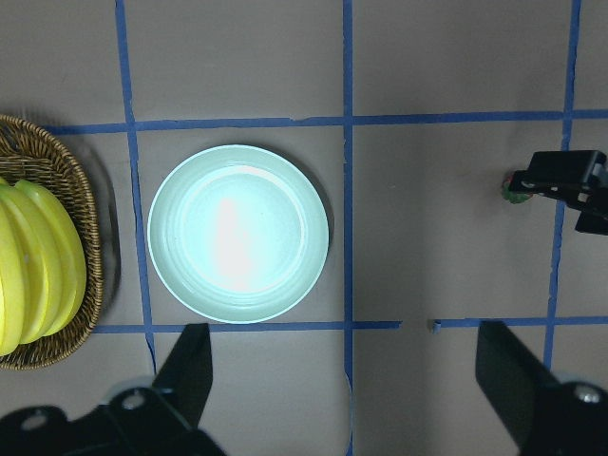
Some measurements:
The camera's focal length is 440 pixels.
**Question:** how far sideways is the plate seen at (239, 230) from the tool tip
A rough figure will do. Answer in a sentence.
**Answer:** For the fingers to line up with the plate seen at (239, 230), the hand should shift 10 centimeters left.

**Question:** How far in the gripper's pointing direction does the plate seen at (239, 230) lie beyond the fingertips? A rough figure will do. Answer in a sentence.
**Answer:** Moving straight along its axis, the tool tip reaches the level of the plate seen at (239, 230) after 34 centimeters.

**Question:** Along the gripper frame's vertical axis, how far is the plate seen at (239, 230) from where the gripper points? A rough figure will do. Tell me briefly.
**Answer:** Move the gripper 4 centimeters down.

